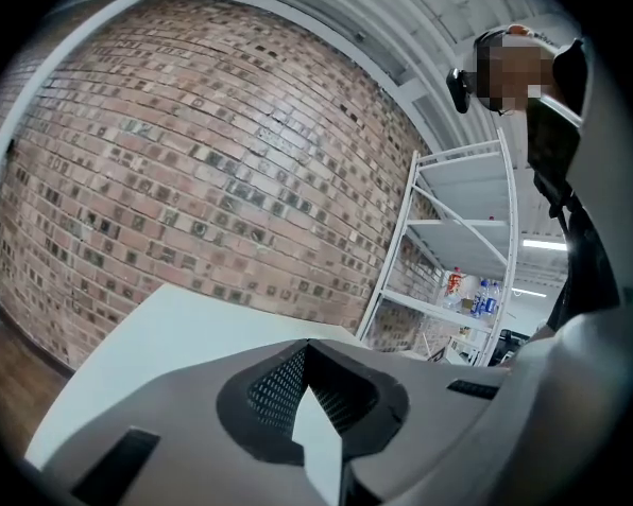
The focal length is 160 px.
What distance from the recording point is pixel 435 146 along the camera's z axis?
1164 millimetres

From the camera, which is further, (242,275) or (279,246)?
(279,246)

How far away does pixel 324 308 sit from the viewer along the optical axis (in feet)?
2.43

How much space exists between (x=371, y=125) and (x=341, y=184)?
47.7 centimetres

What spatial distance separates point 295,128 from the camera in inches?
22.67

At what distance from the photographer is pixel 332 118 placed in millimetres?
652

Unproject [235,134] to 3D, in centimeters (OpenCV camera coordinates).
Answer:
(-29.4, -44.1, 46.9)

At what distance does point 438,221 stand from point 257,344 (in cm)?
95.0

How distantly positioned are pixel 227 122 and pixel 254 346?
0.75m

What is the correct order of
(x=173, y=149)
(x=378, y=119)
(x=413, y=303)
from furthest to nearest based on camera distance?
(x=378, y=119)
(x=413, y=303)
(x=173, y=149)

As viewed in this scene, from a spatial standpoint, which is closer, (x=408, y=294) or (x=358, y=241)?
(x=358, y=241)

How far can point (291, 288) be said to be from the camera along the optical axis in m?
0.65

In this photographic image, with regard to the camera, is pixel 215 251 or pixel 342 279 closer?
pixel 215 251

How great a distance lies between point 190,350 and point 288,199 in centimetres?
56.0

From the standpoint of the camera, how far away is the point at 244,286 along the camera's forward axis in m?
0.55

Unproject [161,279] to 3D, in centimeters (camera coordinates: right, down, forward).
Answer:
(-52.1, 9.0, 40.6)

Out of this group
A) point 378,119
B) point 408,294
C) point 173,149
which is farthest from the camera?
point 408,294

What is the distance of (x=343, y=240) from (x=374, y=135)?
2.183 ft

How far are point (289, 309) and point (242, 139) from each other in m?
0.70

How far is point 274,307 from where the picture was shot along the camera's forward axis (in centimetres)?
61.8

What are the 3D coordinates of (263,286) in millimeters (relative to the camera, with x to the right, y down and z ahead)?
(-202, 131, 588)

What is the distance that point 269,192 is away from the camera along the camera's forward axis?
1.841 feet

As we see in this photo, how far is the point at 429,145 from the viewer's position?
1102 mm
